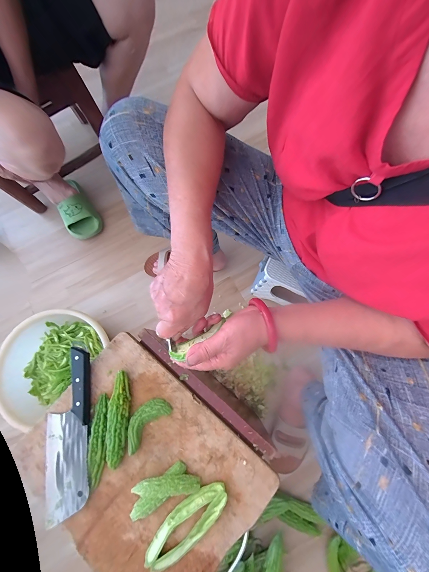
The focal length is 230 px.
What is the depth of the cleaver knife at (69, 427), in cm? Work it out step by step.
Opposite edges: (72, 347), (69, 517)
Actual size parallel to the image plane ~ 30.5 cm
Size in pixels = sqrt((72 - 69)**2 + (517 - 347)**2) = 170 px
Depth = focal length * actual size / size in pixels = 230 * 30.5 / 170 = 41.3 cm
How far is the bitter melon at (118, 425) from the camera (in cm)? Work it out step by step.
Opposite edges: (122, 370), (113, 469)
Actual size parallel to the image plane ~ 17.7 cm
Size in pixels = sqrt((122 - 113)**2 + (469 - 370)**2) = 99 px
Depth = focal length * actual size / size in pixels = 230 * 17.7 / 99 = 41.1 cm
